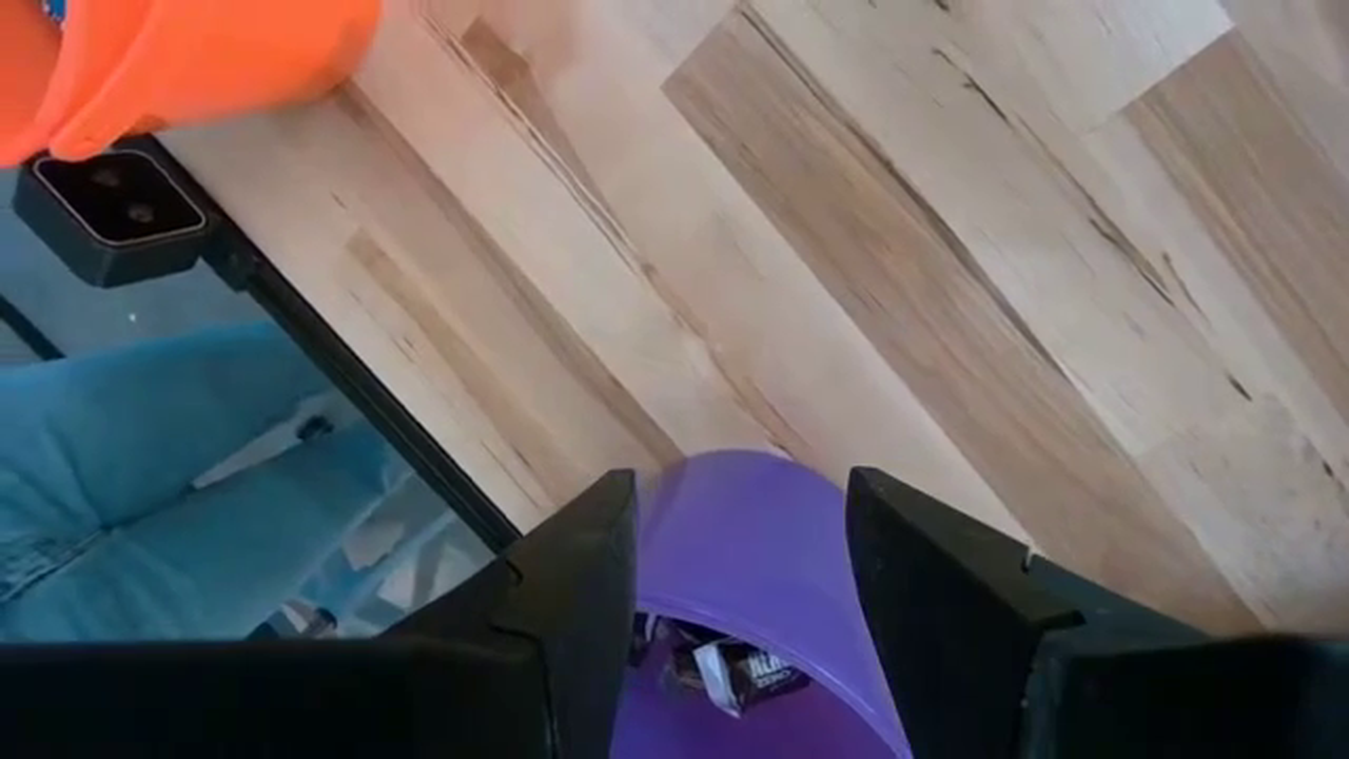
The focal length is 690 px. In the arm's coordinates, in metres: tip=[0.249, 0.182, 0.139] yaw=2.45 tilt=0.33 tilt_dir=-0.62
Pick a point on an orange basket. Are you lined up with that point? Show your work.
Orange basket: pixel (152, 64)
Where the gripper would land: (855, 284)
Gap right in the image ≈ -0.163 m
Gap up in the image ≈ 0.067 m
Image right, in the arm's axes = (cos(yaw), sin(yaw)) = (cos(2.45), sin(2.45)) = (-0.770, 0.638)
Image up, in the arm's axes = (-sin(yaw), cos(yaw)) = (-0.638, -0.770)
Move = gap right × image right + gap up × image up = -0.163 × (-0.770, 0.638) + 0.067 × (-0.638, -0.770) = (0.083, -0.156) m
Goal = tip + move = (0.249, 0.182) + (0.083, -0.156) = (0.332, 0.026) m
Distance to move = √(0.083² + (-0.156)²) = 0.177 m
Lined up (within 0.02 m)? 0.177 ≥ 0.02, so no
